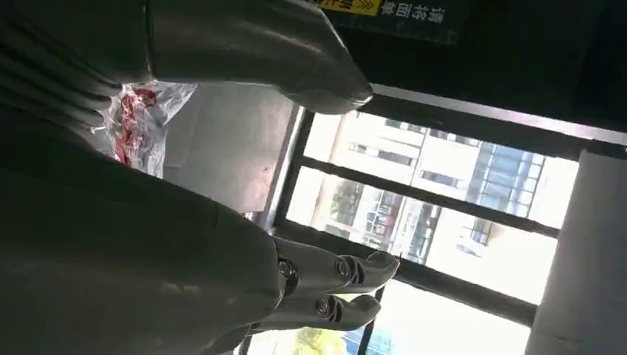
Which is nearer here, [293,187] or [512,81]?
[512,81]

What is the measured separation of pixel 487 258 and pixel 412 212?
2.118 feet

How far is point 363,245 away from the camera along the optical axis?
268.9cm

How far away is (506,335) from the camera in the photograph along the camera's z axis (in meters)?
2.321

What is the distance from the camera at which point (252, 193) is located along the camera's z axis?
2.373 feet

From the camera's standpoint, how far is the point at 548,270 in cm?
227.8

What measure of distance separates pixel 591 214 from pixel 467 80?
2.506m

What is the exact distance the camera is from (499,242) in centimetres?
240.5

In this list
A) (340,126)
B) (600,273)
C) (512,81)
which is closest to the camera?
(512,81)

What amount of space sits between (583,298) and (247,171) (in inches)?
98.89

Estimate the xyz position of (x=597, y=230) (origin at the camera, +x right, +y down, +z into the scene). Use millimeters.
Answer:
(1866, 335, 2094)

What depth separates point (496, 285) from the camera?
2.382 metres

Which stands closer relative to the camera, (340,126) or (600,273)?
(600,273)

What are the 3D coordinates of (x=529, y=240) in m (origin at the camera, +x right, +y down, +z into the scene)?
(1.590, 0.451, 2.347)

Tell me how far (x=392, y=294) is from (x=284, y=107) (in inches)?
88.49

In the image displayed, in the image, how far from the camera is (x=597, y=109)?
0.880ft

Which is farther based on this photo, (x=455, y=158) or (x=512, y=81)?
(x=455, y=158)

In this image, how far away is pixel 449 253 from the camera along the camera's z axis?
2499mm

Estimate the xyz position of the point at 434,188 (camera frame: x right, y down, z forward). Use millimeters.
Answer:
(967, 68, 2584)

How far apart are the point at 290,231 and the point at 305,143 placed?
78.4cm

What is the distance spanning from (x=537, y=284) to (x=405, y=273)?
0.931m

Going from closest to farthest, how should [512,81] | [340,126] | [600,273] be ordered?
[512,81]
[600,273]
[340,126]

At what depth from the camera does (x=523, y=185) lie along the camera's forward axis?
241.4 centimetres
